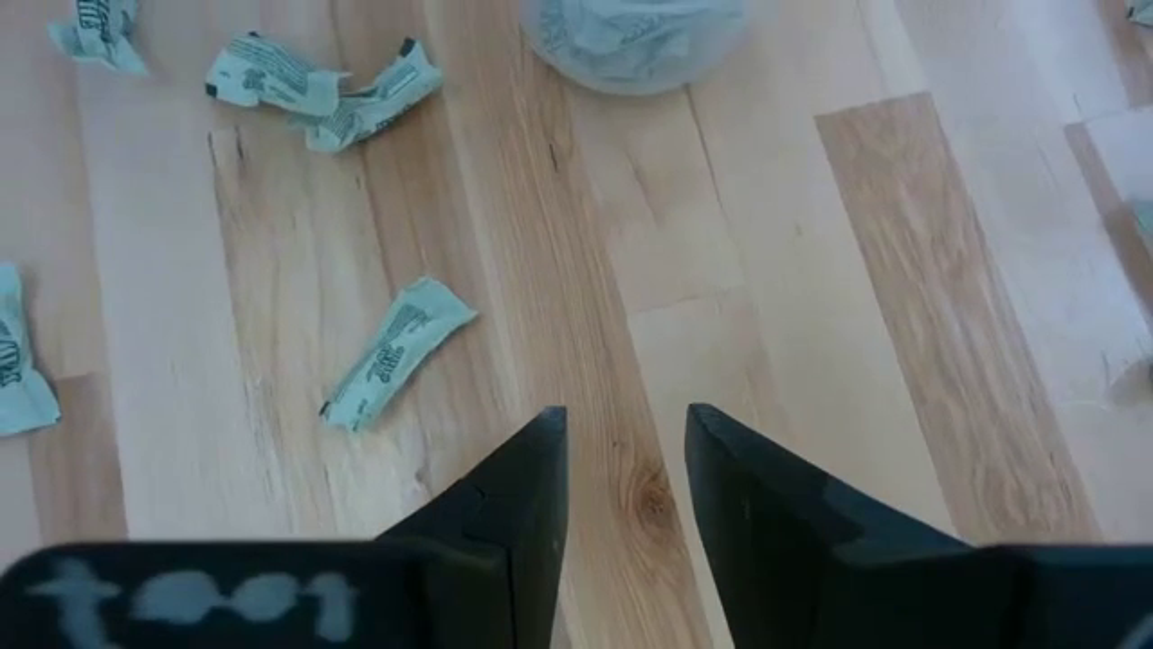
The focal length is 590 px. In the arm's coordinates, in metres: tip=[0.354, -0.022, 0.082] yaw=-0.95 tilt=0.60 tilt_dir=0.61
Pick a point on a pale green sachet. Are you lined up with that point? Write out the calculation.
Pale green sachet: pixel (429, 312)
Going straight down, the gripper lands at: (611, 453)
Gap right in the image ≈ -0.061 m
Gap up in the image ≈ 0.046 m
Image right, in the arm's axes = (cos(yaw), sin(yaw)) = (cos(-0.95), sin(-0.95)) = (0.582, -0.813)
Image up, in the arm's axes = (-sin(yaw), cos(yaw)) = (0.813, 0.582)
Move = gap right × image right + gap up × image up = -0.061 × (0.582, -0.813) + 0.046 × (0.813, 0.582) = (0.002, 0.076) m
Target = tip + move = (0.354, -0.022) + (0.002, 0.076) = (0.356, 0.054) m
Length of the move = √(0.002² + 0.076²) = 0.076 m
Lined up (within 0.02 m)? 0.076 ≥ 0.02, so no
